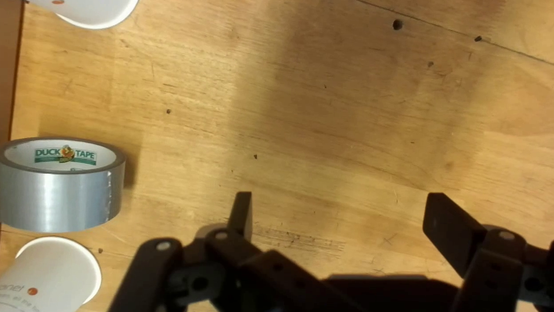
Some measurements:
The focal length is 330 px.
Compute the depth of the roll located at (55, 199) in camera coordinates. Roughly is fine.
0.23 m
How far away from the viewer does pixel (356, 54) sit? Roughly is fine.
0.30 m
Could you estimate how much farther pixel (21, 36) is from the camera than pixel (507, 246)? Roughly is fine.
0.18 m
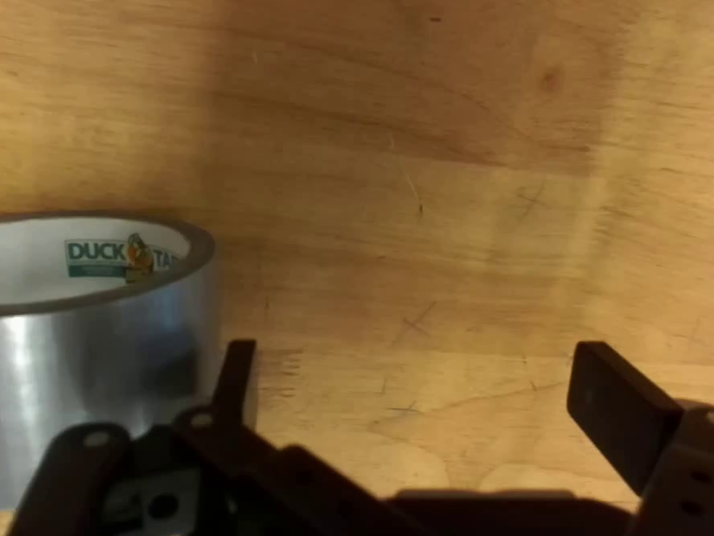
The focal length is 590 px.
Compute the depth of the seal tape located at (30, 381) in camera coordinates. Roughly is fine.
0.12 m
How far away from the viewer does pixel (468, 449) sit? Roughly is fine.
0.26 m
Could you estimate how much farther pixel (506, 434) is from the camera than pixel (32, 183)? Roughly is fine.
0.08 m
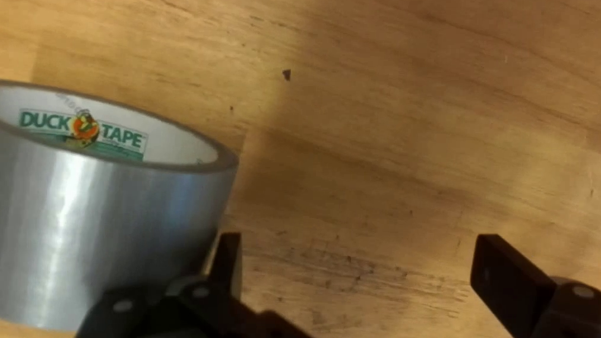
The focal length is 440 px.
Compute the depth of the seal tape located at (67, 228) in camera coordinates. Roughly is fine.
0.11 m
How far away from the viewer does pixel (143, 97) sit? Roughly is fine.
0.18 m
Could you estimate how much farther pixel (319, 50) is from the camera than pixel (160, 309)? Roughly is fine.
0.08 m
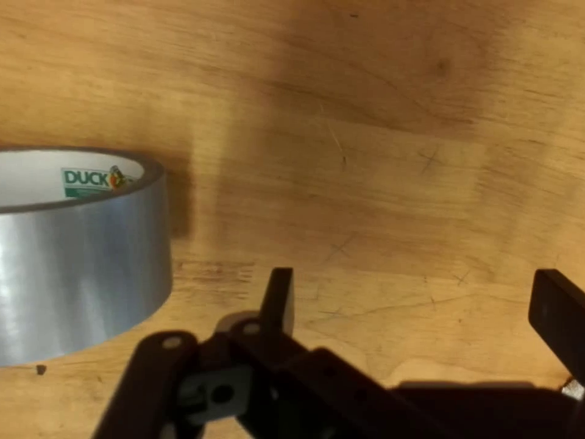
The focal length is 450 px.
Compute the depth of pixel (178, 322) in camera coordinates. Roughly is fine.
0.24 m
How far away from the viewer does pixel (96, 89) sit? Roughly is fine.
0.20 m
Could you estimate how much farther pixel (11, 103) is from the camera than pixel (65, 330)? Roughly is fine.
0.05 m
